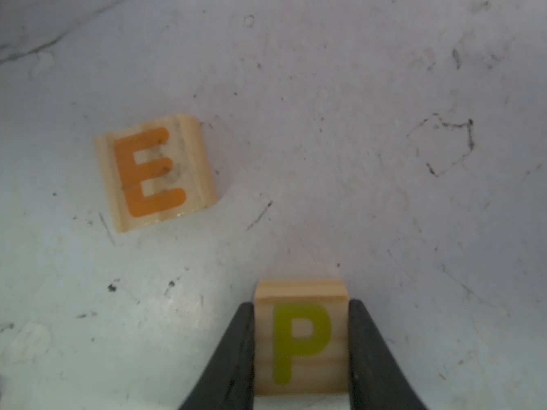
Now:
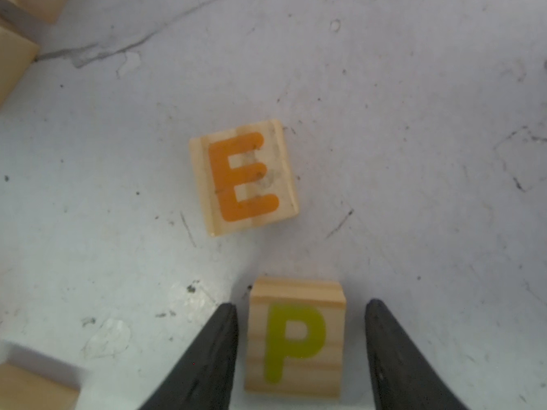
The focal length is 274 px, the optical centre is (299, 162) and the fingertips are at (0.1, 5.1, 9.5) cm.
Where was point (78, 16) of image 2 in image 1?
out of view
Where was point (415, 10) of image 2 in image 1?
[327, 3]
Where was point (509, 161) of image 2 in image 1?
[422, 147]
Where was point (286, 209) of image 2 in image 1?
[193, 202]
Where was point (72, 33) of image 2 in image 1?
out of view
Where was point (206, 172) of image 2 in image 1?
[112, 169]
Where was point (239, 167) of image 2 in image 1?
[145, 162]
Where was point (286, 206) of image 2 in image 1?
[193, 199]
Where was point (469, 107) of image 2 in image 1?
[382, 96]
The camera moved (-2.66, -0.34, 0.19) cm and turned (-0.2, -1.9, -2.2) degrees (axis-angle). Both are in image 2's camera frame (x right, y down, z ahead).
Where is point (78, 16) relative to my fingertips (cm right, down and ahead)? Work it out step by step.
Same point in image 1: out of view, so can't triangulate
Depth: about 10.1 cm
Right of the camera: about -8.1 cm
Down from the camera: about -5.0 cm
From the fingertips = (right, down, depth) - fingertips = (-8.1, -5.0, 10.1) - (0.1, 5.1, 9.5) = (-8.2, -10.1, 0.6) cm
Between the fingers? no
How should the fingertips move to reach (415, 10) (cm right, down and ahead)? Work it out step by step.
Same point in image 1: (327, 3)
Lens distortion: small
Without the rotation = (327, 3) rotated by (0.2, 1.9, 2.2) degrees = (342, 2)
Shift in x = 342 - 415 = -73 px
Pixels from centre = 342 - 299 = 43 px
Depth = (focal length * move right - pixels from centre * move ahead) / shift = (274 * (-2.66) - 43 * 0.19) / (-73) = (-728.84 - 8.17) / (-73) = -737.01 / (-73) = 10.1 cm
Right of the camera: about 4.3 cm
Down from the camera: about -5.2 cm
From the fingertips = (right, down, depth) - fingertips = (4.3, -5.2, 10.1) - (0.1, 5.1, 9.5) = (4.2, -10.3, 0.6) cm
Between the fingers? no
